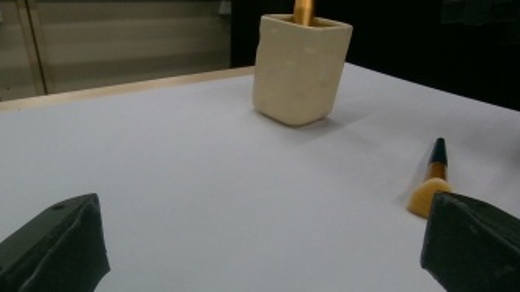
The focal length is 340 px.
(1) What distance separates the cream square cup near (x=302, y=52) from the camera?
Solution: Around 34.6 centimetres.
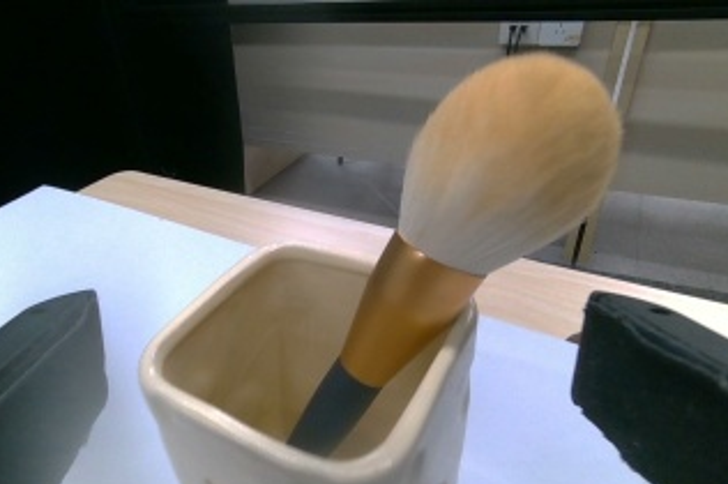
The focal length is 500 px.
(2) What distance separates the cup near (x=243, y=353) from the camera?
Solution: Around 18.6 centimetres.
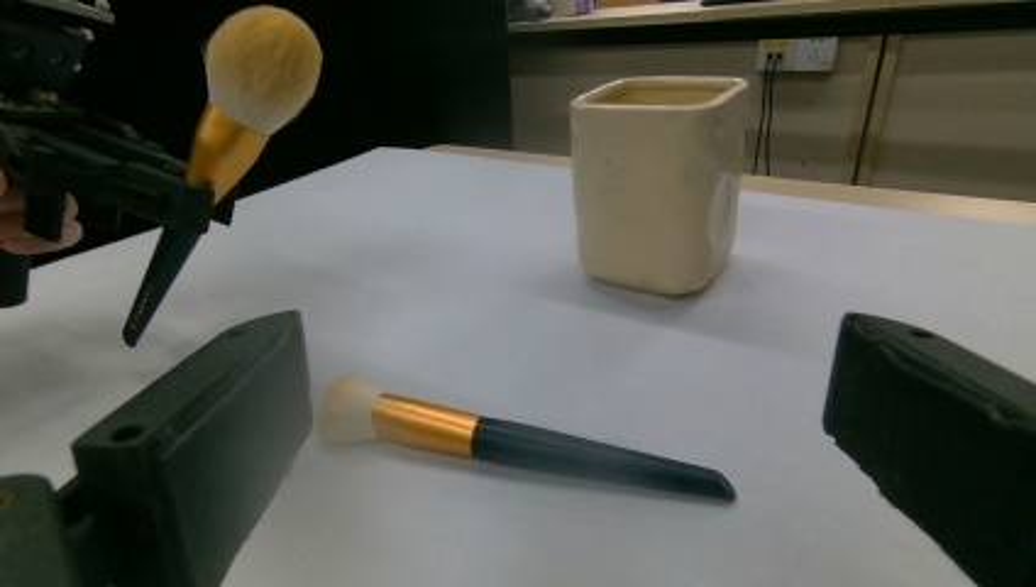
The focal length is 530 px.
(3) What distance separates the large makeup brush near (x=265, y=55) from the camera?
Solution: Around 22.9 centimetres.
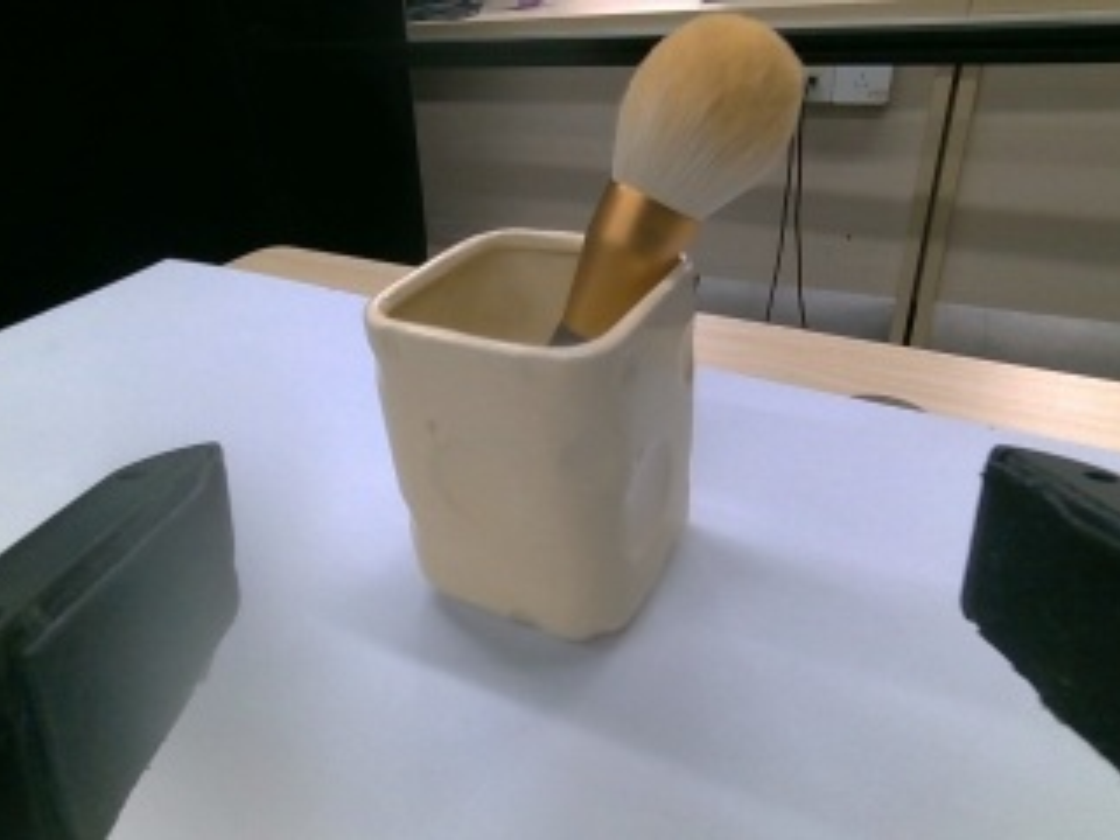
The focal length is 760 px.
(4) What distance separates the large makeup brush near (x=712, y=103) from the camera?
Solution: Around 19.5 centimetres.
